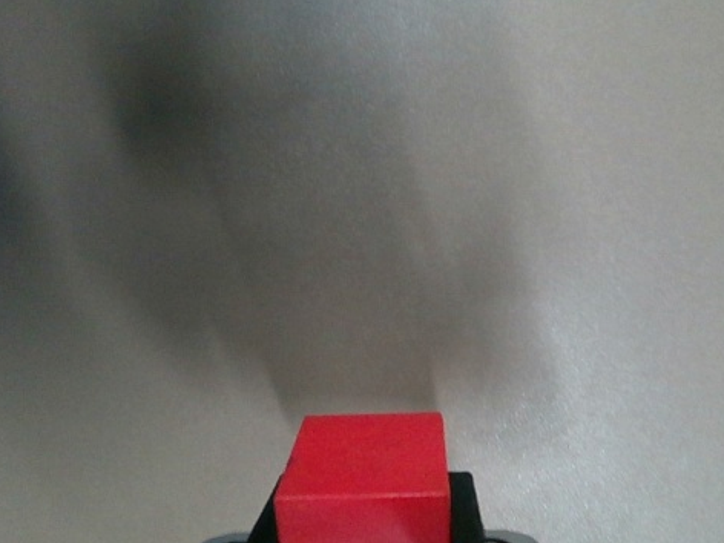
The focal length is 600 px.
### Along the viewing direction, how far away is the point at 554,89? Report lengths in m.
0.181 m

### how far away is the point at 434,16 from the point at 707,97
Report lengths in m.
0.088 m

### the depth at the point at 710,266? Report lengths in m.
0.176 m

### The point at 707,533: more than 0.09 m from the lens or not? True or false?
True

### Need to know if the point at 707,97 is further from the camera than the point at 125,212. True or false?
False

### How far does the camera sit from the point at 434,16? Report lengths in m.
0.185 m

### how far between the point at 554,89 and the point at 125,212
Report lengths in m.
0.144 m

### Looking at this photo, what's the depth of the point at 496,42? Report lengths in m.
0.183 m

